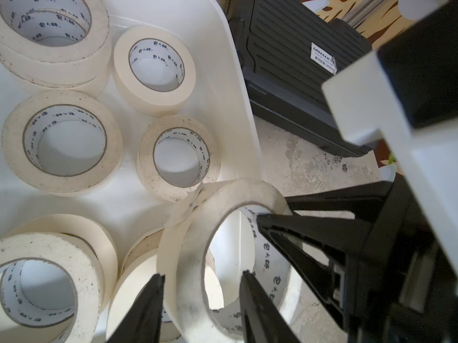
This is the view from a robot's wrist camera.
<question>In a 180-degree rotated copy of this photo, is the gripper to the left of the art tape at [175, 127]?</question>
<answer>yes</answer>
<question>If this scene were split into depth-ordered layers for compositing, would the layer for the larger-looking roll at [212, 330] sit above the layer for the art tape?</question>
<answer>yes</answer>
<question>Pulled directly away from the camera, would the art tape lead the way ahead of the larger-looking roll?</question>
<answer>yes</answer>
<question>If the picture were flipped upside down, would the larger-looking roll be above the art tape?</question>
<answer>yes</answer>
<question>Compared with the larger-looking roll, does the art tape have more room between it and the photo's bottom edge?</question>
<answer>yes</answer>
